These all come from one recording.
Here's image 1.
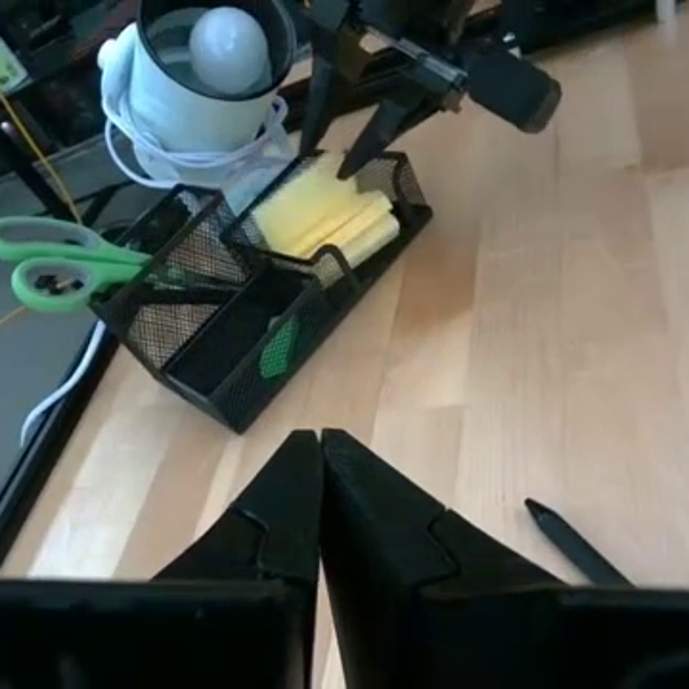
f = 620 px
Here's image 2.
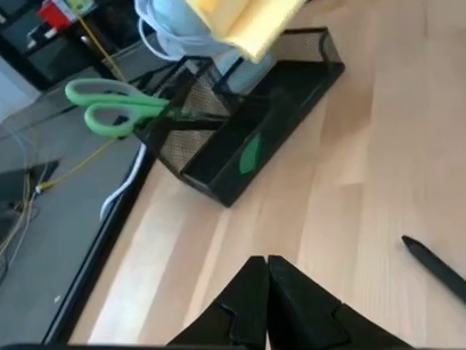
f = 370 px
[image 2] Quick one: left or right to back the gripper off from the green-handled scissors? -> Right
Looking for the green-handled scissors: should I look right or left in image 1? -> Left
